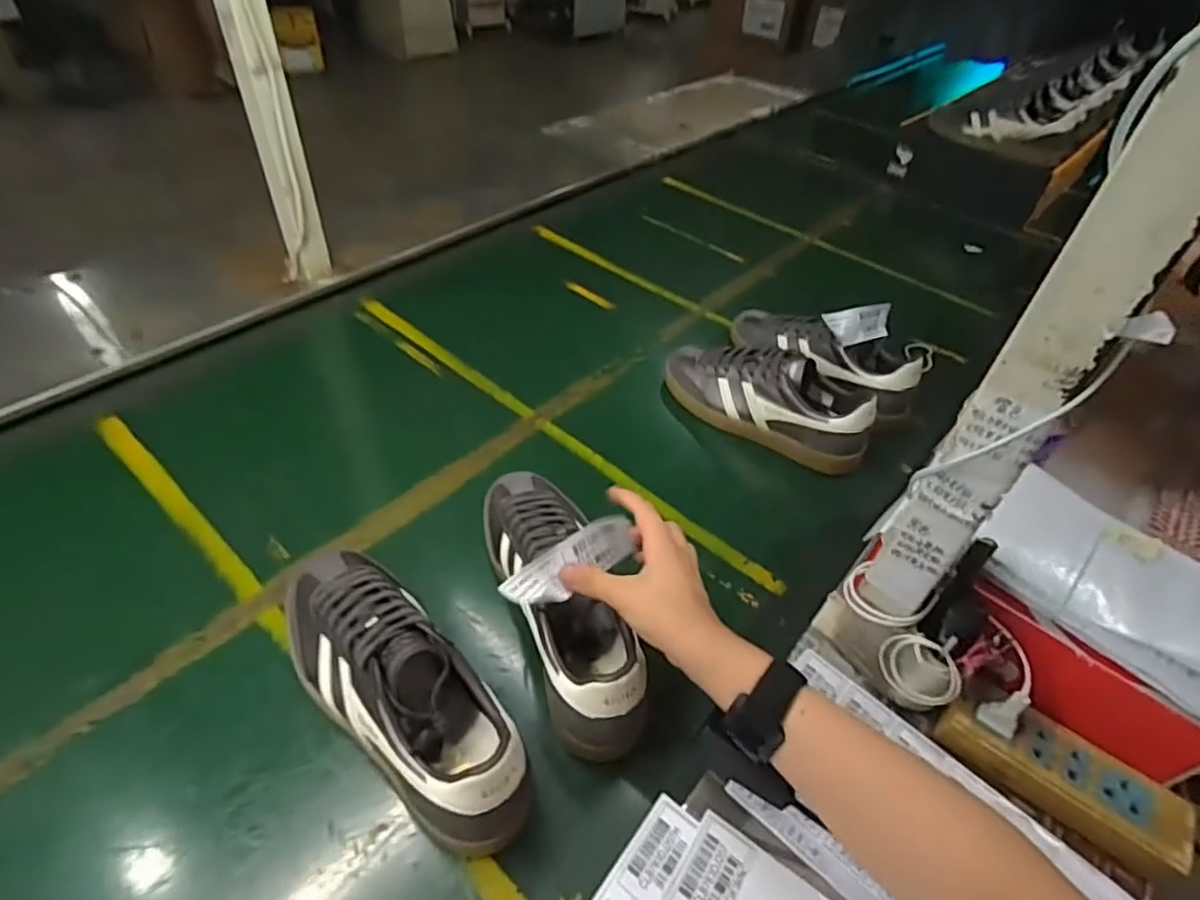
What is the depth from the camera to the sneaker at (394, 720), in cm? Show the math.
Edge pixels: (295, 575), (516, 838)
Actual size across the view ≈ 25.7 cm
Apparent size = √((516 − 295)² + (838 − 575)²) = 344 px
Focal length ≈ 630 px
Depth = focal length × actual size / apparent size = 630 × 25.7 / 344 = 47.1 cm
